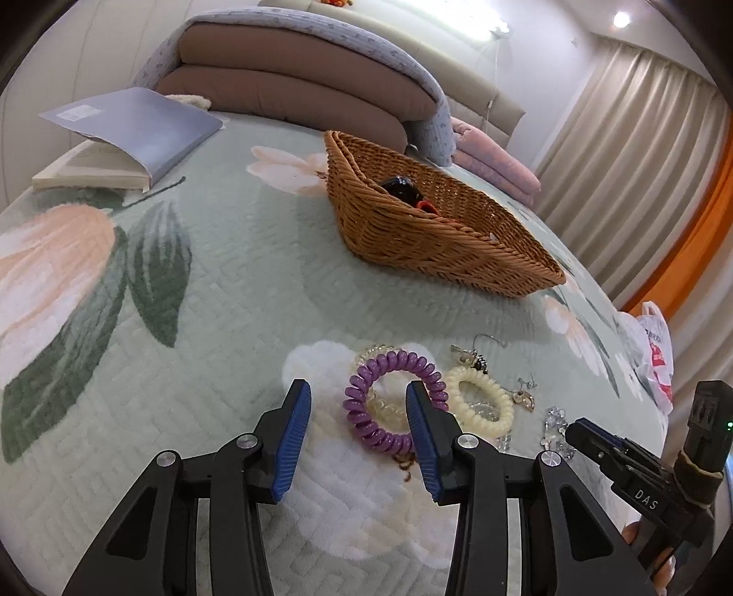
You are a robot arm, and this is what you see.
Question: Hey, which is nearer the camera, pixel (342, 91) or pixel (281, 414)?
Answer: Pixel (281, 414).

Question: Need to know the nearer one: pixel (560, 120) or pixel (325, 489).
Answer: Pixel (325, 489).

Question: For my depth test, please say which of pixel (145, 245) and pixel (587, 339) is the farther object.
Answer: Pixel (587, 339).

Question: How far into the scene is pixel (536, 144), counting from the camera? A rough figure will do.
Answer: 1746 millimetres.

